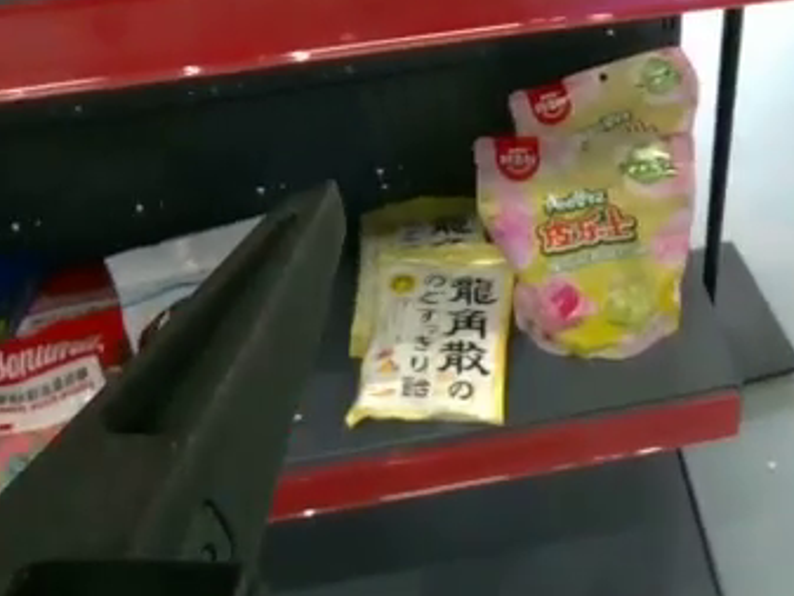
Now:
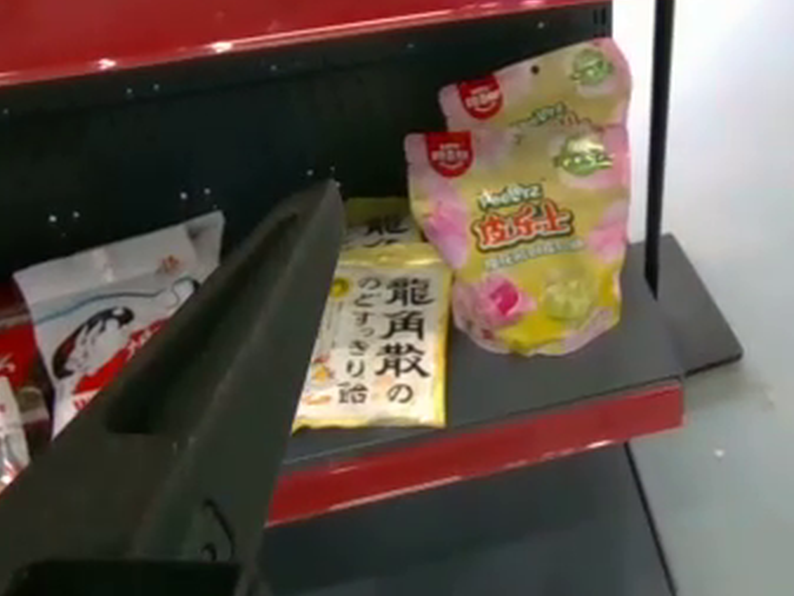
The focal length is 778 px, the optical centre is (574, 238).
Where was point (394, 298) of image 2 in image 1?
[458, 296]
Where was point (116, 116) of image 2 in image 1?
[203, 113]
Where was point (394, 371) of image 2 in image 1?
[456, 367]
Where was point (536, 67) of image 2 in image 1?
[604, 74]
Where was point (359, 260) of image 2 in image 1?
[425, 258]
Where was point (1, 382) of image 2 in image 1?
[91, 361]
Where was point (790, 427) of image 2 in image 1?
out of view
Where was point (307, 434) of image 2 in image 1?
[369, 425]
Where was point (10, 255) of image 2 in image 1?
[103, 240]
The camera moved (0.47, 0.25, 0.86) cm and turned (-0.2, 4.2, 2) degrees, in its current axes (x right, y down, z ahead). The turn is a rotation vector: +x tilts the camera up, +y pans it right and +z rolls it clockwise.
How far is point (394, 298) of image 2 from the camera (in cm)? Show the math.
Same point in image 1: (458, 296)
Lens distortion: small
With the camera's turn undone = (458, 296) rotated by (0.2, -4.2, -2) degrees = (401, 299)
Shift in x = 401 - 394 = 7 px, too small to triangulate
Depth by eye ≈ 70.2 cm
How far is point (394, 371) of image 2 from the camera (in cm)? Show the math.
Same point in image 1: (456, 367)
Lens distortion: small
With the camera's turn undone = (456, 367) rotated by (0.2, -4.2, -2) degrees = (402, 371)
Shift in x = 402 - 394 = 8 px, too small to triangulate
Depth by eye ≈ 65.2 cm
